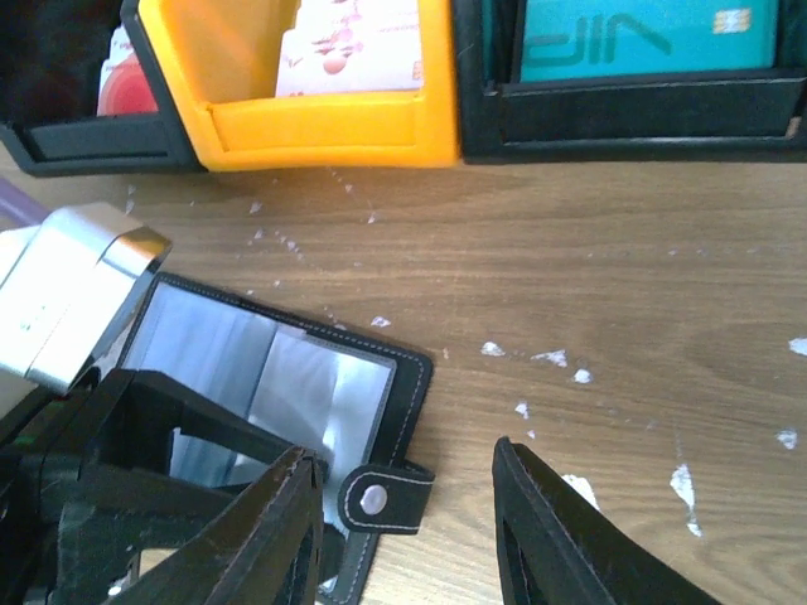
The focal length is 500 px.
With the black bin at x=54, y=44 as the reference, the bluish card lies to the right in the picture.
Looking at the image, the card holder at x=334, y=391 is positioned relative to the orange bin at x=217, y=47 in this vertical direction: down.
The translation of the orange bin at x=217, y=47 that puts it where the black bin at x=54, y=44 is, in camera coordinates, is 4.4 inches to the left, 1.2 inches up and 2.2 inches forward.
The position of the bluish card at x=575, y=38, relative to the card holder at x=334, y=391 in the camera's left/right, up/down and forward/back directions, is 3.9 inches to the right, 5.7 inches up and 0.5 inches back.
